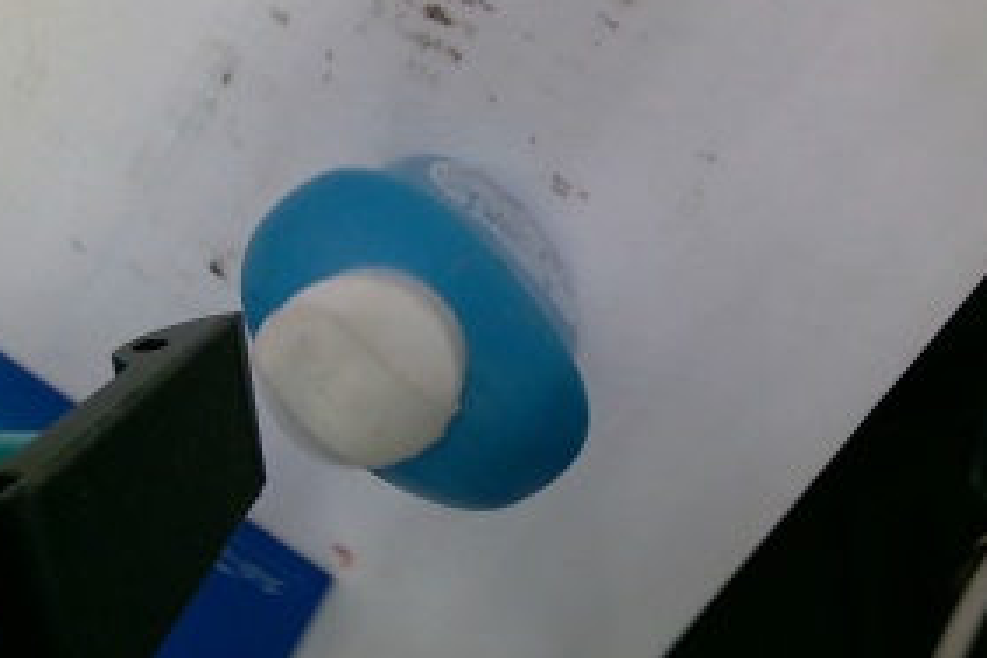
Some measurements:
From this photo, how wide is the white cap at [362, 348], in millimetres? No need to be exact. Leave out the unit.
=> 32
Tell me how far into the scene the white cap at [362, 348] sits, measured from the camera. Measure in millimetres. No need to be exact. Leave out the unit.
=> 116
